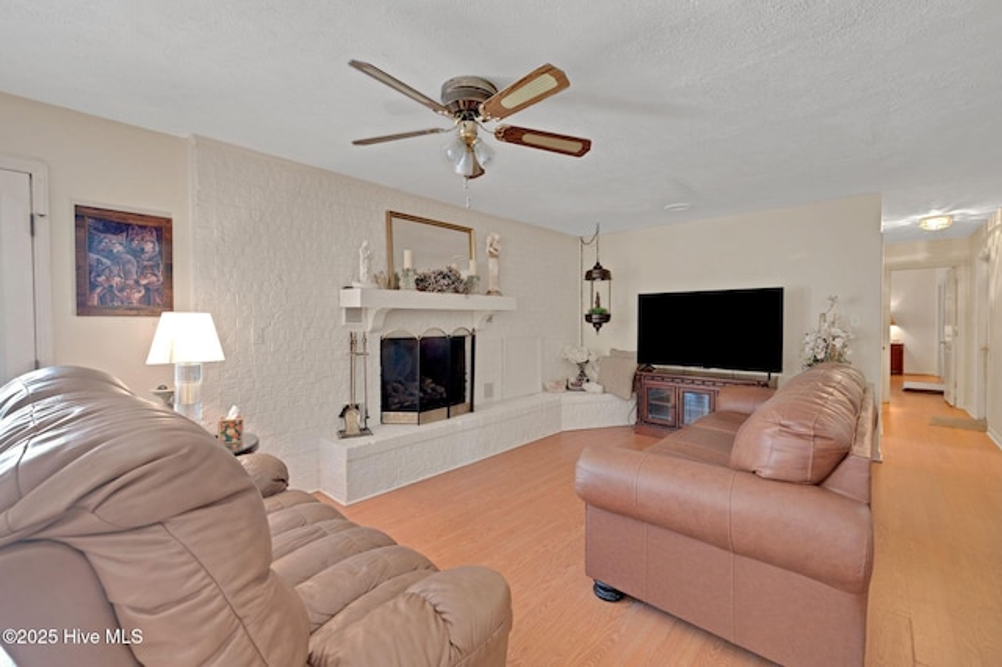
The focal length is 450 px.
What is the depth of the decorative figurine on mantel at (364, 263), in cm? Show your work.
Edge pixels: (368, 240), (361, 287)
True size ≈ 36.3 cm
Apparent size = √((368 − 361)² + (287 − 240)²) = 48 px
Depth = focal length × true size / apparent size = 450 × 36.3 / 48 = 340.3 cm
